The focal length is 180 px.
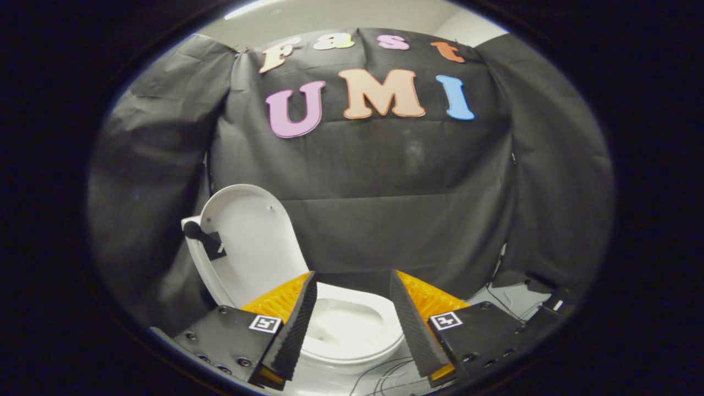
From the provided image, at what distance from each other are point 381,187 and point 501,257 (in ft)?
2.542

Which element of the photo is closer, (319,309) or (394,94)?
(319,309)

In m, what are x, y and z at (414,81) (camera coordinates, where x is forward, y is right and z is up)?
(0.569, 0.251, 0.613)

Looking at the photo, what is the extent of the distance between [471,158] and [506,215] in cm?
38.4

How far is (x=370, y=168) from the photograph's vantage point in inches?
26.75

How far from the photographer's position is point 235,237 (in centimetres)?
38.4

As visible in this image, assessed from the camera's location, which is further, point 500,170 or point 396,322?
point 500,170

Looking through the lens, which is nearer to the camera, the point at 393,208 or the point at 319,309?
the point at 319,309

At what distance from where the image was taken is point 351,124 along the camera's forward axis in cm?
64.3

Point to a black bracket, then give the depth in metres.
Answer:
(204, 239), 0.294 metres

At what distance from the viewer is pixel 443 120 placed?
0.606 m

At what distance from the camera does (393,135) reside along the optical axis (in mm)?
638

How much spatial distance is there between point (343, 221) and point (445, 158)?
508 millimetres

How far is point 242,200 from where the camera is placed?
432mm

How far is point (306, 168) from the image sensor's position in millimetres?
712

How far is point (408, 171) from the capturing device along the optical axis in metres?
0.666

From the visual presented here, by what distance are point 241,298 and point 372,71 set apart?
1036mm

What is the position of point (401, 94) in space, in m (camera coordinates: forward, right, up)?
(0.583, 0.184, 0.513)
